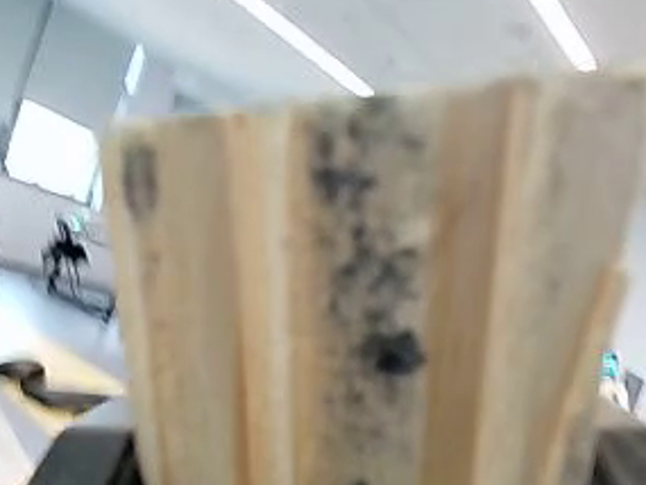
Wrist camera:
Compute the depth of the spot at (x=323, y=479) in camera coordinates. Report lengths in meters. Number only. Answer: 0.066
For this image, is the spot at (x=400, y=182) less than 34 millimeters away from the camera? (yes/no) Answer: no
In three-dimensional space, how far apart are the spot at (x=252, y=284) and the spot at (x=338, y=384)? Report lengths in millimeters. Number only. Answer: 13
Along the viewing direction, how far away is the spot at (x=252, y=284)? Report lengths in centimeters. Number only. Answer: 6.4
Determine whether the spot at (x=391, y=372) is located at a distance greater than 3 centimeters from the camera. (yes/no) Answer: yes
